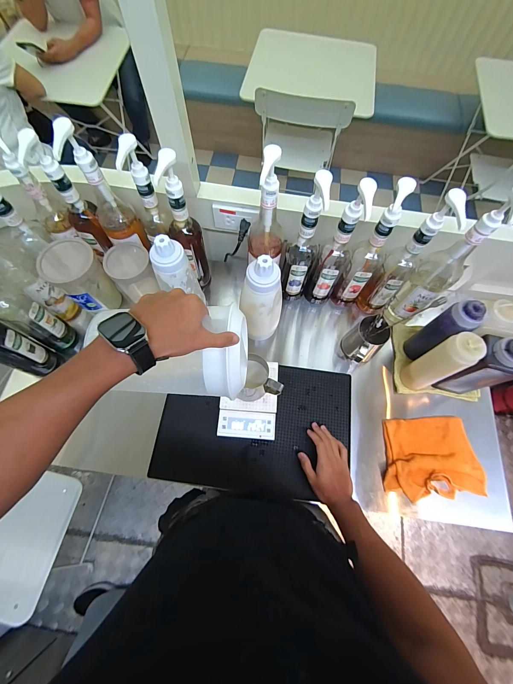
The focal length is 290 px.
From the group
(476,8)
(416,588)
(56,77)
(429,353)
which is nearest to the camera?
(416,588)

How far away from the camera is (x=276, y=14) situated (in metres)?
1.799

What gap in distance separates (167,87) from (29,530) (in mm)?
1233

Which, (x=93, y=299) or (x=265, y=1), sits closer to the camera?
(x=93, y=299)

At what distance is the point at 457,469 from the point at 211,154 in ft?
7.917

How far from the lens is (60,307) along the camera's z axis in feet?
2.400

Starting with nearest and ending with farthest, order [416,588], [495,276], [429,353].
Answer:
[416,588] → [429,353] → [495,276]

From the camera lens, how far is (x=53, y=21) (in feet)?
5.048

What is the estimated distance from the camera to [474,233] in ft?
1.736

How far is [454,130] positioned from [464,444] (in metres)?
2.026

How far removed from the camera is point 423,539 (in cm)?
126.9

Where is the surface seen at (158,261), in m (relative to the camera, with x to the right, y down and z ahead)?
(-0.190, -0.157, 0.556)

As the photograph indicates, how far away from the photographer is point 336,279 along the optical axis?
0.704m

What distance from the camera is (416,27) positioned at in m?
1.750

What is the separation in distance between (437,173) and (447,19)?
80.3 centimetres

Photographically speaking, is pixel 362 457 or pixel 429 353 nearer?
pixel 429 353

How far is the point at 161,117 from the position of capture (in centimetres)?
50.0

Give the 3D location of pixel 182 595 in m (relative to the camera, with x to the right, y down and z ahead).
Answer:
(-0.104, 0.353, 0.398)

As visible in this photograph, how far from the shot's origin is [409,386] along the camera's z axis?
0.719 metres

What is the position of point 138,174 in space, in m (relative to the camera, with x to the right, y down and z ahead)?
(-0.227, -0.321, 0.550)

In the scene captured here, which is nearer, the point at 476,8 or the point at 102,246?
the point at 102,246

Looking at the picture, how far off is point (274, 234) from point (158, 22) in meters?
0.357

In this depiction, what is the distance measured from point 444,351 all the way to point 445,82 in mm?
2359
